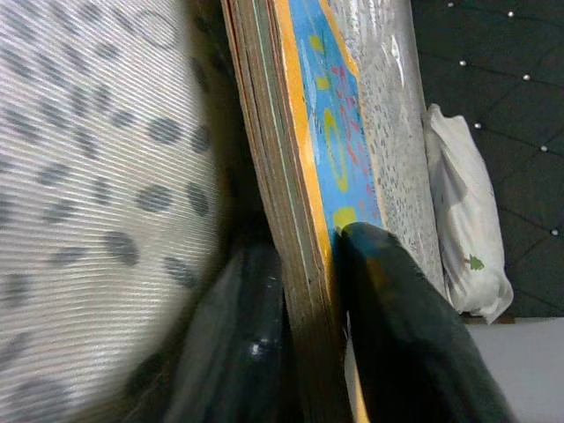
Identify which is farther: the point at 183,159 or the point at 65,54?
the point at 183,159

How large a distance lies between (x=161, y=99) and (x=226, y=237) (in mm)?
36

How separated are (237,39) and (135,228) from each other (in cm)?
4.7

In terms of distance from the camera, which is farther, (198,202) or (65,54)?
(198,202)

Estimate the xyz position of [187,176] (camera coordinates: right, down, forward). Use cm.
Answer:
(-2.2, -0.8, 8.3)

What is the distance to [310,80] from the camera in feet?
0.35

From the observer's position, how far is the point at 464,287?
3.240 ft

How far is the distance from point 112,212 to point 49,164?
0.01 metres

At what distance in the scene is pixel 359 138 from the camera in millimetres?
190

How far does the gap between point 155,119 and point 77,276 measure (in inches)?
1.47

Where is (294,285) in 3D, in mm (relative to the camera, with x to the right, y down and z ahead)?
(3, 16, 78)

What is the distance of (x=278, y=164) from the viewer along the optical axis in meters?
0.08

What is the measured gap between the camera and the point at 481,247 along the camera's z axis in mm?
1028

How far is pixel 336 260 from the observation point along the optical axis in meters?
0.09

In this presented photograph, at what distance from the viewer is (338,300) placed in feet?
0.27

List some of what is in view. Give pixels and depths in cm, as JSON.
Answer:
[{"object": "white bag", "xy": [468, 220], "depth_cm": 102.9}]

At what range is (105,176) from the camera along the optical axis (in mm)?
69
